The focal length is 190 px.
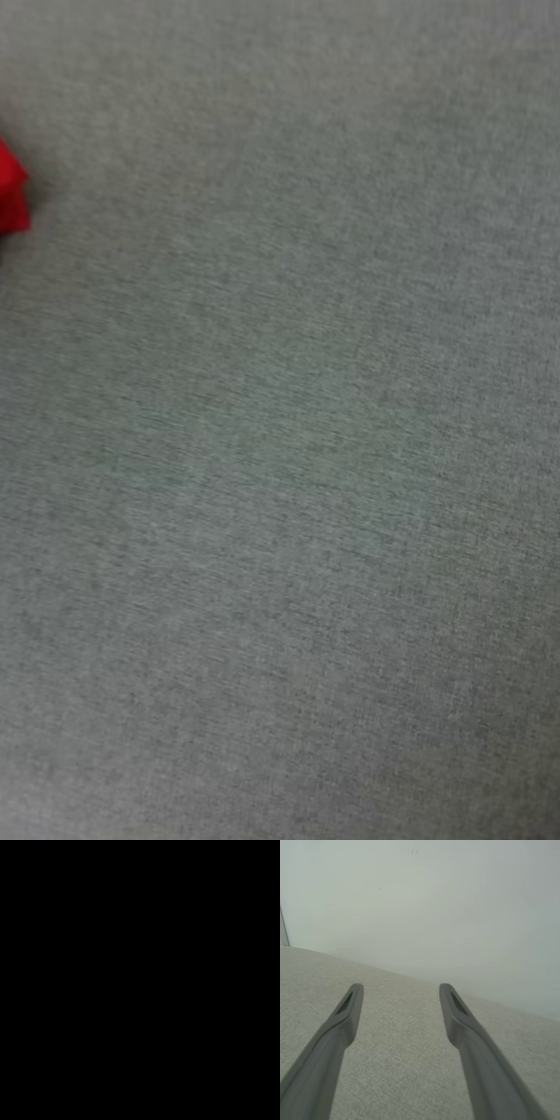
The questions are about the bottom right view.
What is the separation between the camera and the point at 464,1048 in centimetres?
7.7

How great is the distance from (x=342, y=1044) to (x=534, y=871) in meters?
0.481

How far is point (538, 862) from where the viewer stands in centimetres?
38.8

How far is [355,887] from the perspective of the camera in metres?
0.584

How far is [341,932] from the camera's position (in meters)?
0.682

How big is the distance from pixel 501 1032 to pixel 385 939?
462 mm

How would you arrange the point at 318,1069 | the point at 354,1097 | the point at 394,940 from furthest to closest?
the point at 394,940 > the point at 354,1097 > the point at 318,1069

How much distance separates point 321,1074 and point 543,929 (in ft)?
1.616

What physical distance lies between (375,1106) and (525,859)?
49.2cm

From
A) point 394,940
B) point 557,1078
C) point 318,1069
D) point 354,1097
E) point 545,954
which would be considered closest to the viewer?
point 318,1069

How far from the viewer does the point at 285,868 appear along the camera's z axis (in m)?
0.679

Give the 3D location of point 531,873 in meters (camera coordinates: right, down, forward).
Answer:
(0.226, -0.216, 0.399)

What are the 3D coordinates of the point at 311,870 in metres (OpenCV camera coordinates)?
(-0.391, -0.398, 0.631)

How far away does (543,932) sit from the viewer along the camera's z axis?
431mm

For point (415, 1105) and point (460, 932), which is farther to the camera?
point (460, 932)

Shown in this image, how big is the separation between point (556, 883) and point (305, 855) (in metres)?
0.760

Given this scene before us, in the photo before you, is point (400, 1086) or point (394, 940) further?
point (394, 940)

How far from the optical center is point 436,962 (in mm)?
561

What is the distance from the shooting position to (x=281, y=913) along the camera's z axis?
791 mm

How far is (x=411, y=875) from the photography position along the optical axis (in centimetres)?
49.9

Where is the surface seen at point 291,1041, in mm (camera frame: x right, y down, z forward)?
(-145, 70, 198)

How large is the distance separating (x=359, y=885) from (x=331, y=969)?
0.337 metres

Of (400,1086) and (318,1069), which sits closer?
(318,1069)
